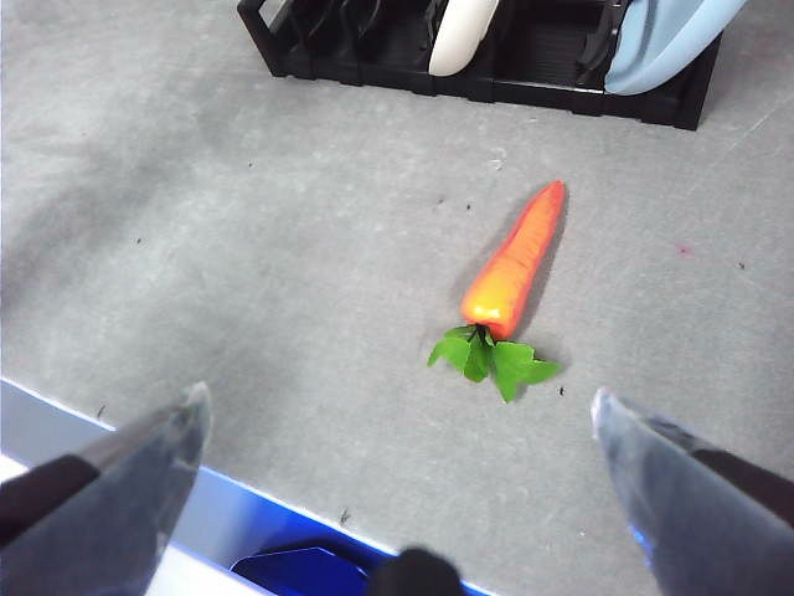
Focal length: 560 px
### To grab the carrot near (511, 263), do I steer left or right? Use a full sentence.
From the hand's current position, the carrot near (511, 263) is to the right.

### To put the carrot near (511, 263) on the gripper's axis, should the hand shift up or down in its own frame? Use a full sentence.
For pointing at the carrot near (511, 263), the required vertical shift in the gripper frame is down.

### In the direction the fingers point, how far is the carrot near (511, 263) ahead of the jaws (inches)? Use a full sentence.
To be level with the carrot near (511, 263), the gripper must still advance 9.7in.

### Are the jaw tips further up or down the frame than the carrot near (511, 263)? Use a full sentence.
In the frame, the jaw tips appear further down.

